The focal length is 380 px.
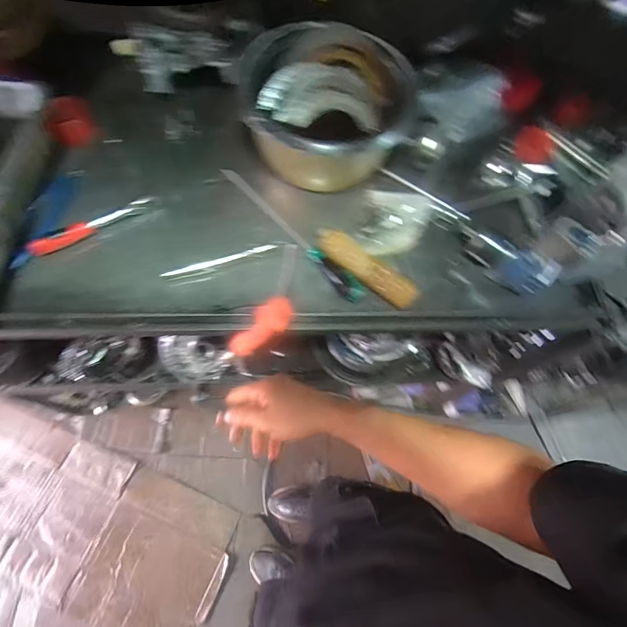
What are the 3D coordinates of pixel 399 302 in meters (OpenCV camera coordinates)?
(0.137, -0.018, 0.610)

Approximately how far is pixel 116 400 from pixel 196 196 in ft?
2.971

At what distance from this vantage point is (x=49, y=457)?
4.141 ft

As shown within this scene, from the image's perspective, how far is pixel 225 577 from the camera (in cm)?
117.0

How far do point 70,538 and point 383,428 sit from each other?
1.278 meters

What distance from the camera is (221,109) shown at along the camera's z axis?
2.573 feet

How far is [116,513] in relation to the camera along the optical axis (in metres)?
1.222

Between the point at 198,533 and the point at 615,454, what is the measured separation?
4.797 feet

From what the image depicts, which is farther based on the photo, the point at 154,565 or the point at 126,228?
the point at 154,565

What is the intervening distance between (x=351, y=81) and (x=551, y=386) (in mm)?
1301

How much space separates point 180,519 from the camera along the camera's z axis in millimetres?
1232

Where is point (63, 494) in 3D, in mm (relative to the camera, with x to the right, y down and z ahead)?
(-805, 583, 1225)

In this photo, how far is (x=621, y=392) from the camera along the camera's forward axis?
4.528 ft

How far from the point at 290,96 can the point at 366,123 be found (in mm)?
146

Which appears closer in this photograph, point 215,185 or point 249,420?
point 249,420

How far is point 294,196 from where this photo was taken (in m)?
0.755

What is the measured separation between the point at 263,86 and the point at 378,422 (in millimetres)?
615

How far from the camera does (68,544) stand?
117.2 cm

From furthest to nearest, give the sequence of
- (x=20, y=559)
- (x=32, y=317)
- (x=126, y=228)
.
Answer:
(x=20, y=559) > (x=126, y=228) > (x=32, y=317)

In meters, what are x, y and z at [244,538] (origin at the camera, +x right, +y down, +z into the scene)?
(-0.221, 0.717, 1.213)

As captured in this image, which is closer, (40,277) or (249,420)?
(249,420)

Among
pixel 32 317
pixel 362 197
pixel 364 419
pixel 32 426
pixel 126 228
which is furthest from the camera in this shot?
pixel 32 426

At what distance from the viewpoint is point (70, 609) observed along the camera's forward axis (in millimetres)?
1122
